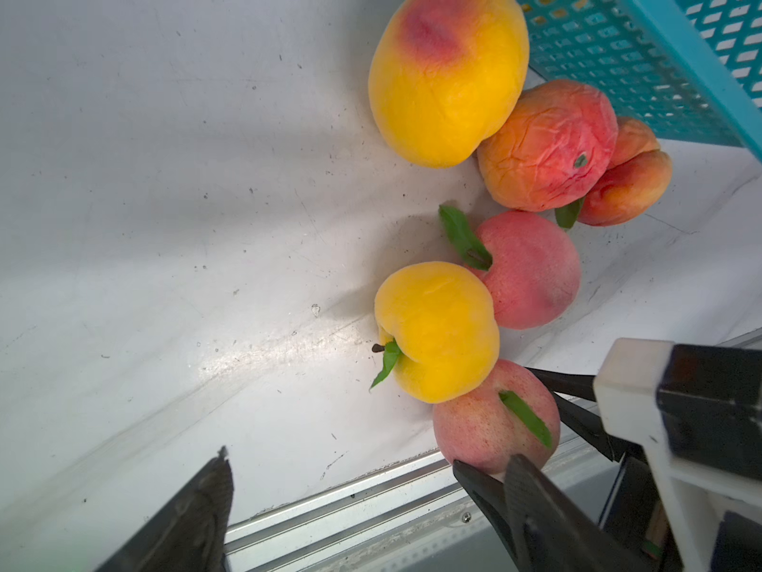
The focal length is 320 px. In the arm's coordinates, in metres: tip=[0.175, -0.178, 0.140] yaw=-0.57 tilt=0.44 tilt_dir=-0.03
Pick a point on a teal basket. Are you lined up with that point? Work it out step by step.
Teal basket: at (694, 66)
Going straight down, the gripper lands at: (284, 323)
Error right in the image ≈ 0.161 m
Error up in the image ≈ 0.125 m
Image right, in the arm's axes = (cos(yaw), sin(yaw)) = (cos(-0.57), sin(-0.57)) = (0.842, -0.540)
Image up, in the arm's axes = (-sin(yaw), cos(yaw)) = (0.540, 0.842)
Move = error right · image right + error up · image up = 0.161 · (0.842, -0.540) + 0.125 · (0.540, 0.842) = (0.203, 0.018) m
Target = tip + move = (0.175, -0.178) + (0.203, 0.018) = (0.378, -0.160) m
Distance to move = √(0.203² + 0.018²) = 0.204 m
Lined up (within 0.02 m)? 0.204 ≥ 0.02, so no
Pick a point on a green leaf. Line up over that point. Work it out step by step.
Green leaf: at (477, 259)
Going straight down, the gripper lands at: (284, 323)
Error right in the image ≈ 0.122 m
Error up in the image ≈ 0.037 m
Image right, in the arm's axes = (cos(yaw), sin(yaw)) = (cos(-0.57), sin(-0.57)) = (0.842, -0.540)
Image up, in the arm's axes = (-sin(yaw), cos(yaw)) = (0.540, 0.842)
Move = error right · image right + error up · image up = 0.122 · (0.842, -0.540) + 0.037 · (0.540, 0.842) = (0.123, -0.035) m
Target = tip + move = (0.175, -0.178) + (0.123, -0.035) = (0.298, -0.213) m
Distance to move = √(0.123² + (-0.035)²) = 0.128 m
Lined up already (within 0.02 m)? 0.128 ≥ 0.02, so no
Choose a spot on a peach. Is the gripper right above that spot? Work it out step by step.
Peach: at (544, 158)
Going straight down, the gripper lands at: (284, 323)
Error right in the image ≈ 0.131 m
Error up in the image ≈ 0.092 m
Image right, in the arm's axes = (cos(yaw), sin(yaw)) = (cos(-0.57), sin(-0.57)) = (0.842, -0.540)
Image up, in the arm's axes = (-sin(yaw), cos(yaw)) = (0.540, 0.842)
Move = error right · image right + error up · image up = 0.131 · (0.842, -0.540) + 0.092 · (0.540, 0.842) = (0.160, 0.007) m
Target = tip + move = (0.175, -0.178) + (0.160, 0.007) = (0.335, -0.171) m
Distance to move = √(0.160² + 0.007²) = 0.160 m
Lined up (within 0.02 m)? 0.160 ≥ 0.02, so no
